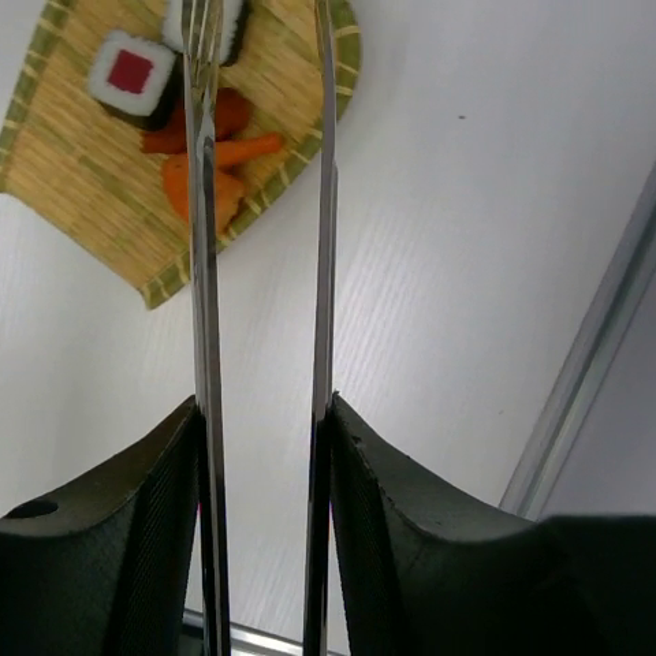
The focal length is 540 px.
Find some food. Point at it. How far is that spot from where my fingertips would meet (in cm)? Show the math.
Where the fingertips would meet: at (262, 405), depth: about 14.9 cm
Food: at (134, 75), depth: about 28.8 cm
Ahead = object depth - fingertip depth = 28.8 - 14.9 = 13.9 cm
Right of the fingertips: about -7.3 cm
Down from the fingertips: about -15.9 cm
Straight-line distance = sqrt(ahead^2 + right^2 + down^2) = sqrt(13.9^2 + (-7.3)^2 + (-15.9)^2) = 22.3 cm
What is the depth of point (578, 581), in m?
0.03
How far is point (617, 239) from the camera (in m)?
0.33
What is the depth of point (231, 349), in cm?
36.5
